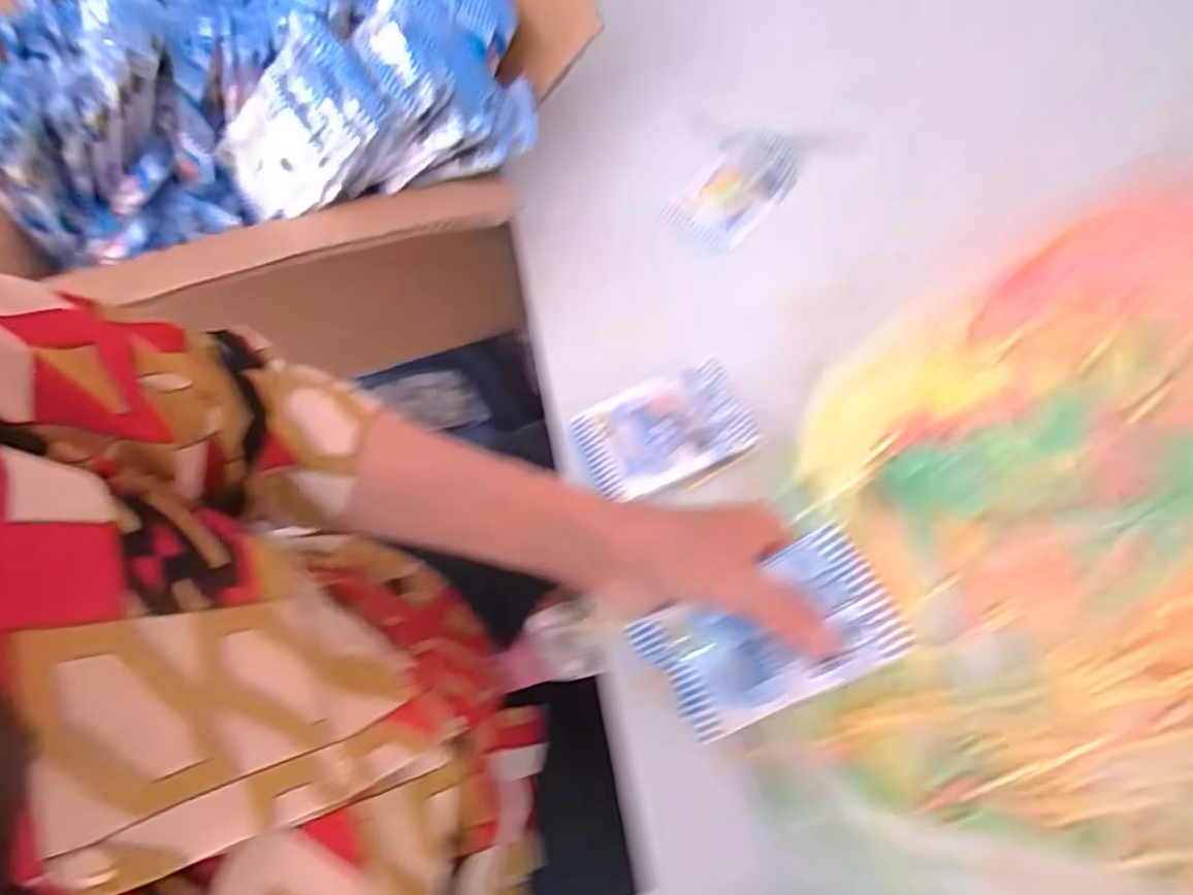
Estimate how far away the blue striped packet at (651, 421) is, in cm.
44.6
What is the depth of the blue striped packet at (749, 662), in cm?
30.7
